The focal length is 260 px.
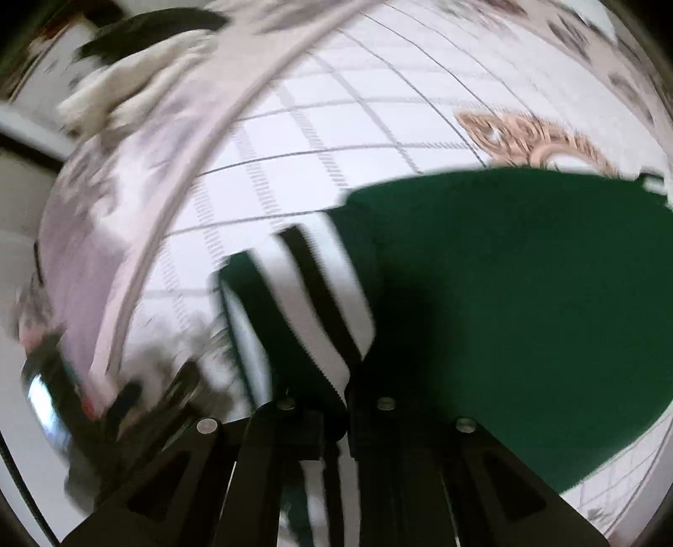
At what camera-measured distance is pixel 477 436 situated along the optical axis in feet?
0.198

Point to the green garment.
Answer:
(526,295)
